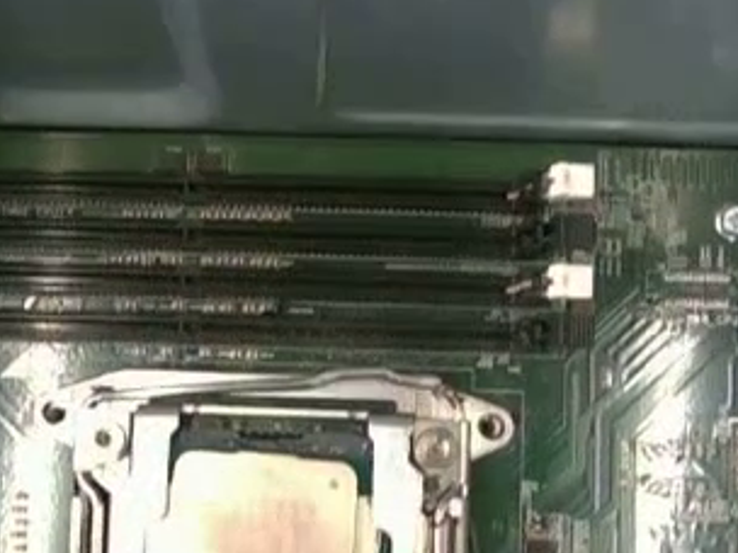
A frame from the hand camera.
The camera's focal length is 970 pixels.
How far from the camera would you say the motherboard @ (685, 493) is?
20.8 cm
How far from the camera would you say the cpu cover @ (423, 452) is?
20.0 cm
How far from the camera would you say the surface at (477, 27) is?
17.0 cm
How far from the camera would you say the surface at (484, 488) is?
20.5 cm
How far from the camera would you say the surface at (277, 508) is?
19.3 cm
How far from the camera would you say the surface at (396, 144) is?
21.5 cm
